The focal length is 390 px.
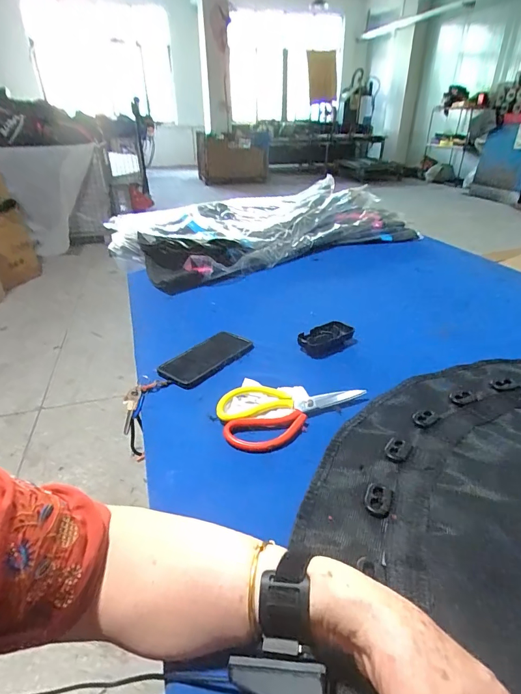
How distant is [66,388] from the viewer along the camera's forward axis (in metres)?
1.863

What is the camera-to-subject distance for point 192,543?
1.022ft

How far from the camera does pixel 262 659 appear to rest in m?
0.265

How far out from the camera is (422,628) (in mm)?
235

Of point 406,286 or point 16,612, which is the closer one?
point 16,612

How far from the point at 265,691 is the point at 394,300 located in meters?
1.012

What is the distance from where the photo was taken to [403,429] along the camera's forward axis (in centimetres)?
51.4

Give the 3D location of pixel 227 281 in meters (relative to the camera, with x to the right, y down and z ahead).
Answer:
(-0.082, -0.163, 0.965)

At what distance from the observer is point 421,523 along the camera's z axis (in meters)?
0.384

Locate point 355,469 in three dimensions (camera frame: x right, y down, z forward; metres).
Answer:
(0.110, 0.141, 0.449)

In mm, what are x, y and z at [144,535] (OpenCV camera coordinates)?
(-96, 156, 321)

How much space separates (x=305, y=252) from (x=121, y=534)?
3.259 feet

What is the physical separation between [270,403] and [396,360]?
70.9 cm

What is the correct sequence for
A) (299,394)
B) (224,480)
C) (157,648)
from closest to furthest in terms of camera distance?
1. (157,648)
2. (224,480)
3. (299,394)

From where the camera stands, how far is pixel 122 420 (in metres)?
1.591

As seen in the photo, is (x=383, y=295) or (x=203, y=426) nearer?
(x=203, y=426)

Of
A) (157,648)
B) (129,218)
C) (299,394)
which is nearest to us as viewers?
(157,648)

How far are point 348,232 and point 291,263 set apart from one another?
0.259 metres

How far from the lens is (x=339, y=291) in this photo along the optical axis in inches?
46.08

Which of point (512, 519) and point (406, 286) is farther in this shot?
point (406, 286)

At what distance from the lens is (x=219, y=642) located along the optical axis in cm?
28.0

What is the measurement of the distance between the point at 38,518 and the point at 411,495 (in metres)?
0.352

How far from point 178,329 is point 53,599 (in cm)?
90.2
